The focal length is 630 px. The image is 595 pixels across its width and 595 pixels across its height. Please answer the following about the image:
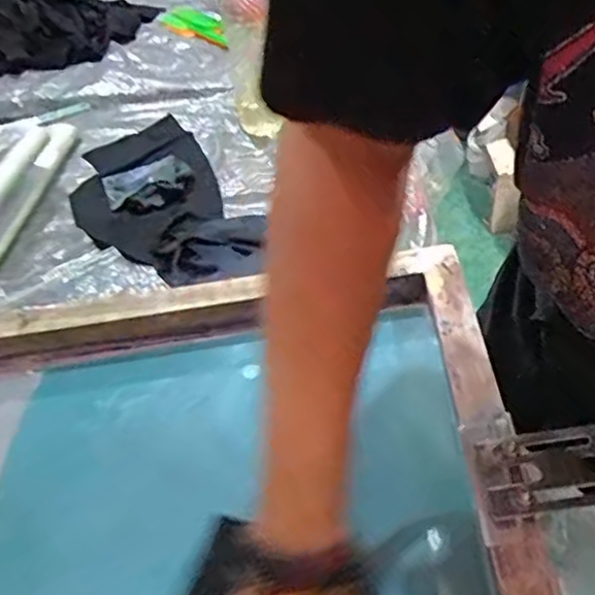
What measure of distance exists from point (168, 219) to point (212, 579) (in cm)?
44.8

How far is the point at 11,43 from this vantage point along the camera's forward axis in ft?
3.639

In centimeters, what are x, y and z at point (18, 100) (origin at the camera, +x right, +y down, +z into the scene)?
(-44.6, -31.6, 103.7)

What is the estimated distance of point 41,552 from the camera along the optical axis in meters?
0.486

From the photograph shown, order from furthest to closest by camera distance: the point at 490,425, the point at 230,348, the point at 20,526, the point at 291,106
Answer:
the point at 230,348
the point at 20,526
the point at 490,425
the point at 291,106

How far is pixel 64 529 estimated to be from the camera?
499mm

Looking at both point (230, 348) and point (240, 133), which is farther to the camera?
point (240, 133)

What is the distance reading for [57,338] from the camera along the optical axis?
22.60 inches

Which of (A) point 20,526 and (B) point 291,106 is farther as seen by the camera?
(A) point 20,526

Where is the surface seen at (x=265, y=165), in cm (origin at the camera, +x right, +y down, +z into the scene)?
(-4.1, -17.1, 81.4)

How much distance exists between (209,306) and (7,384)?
20.3cm

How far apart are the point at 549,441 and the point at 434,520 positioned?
0.095m

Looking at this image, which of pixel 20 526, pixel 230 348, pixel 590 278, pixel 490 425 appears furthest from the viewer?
pixel 230 348

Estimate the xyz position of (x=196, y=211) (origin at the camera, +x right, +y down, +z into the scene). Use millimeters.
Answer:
(-119, -102, 759)

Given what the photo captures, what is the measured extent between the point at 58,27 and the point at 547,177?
1096 mm

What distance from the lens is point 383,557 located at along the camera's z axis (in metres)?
0.408

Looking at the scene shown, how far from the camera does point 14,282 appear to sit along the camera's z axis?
2.307ft

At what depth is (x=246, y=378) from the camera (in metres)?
0.541

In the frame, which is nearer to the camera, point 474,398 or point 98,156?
point 474,398

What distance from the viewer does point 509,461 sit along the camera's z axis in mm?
386

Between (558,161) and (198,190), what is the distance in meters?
0.594

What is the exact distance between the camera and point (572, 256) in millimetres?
282

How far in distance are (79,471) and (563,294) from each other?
395 millimetres
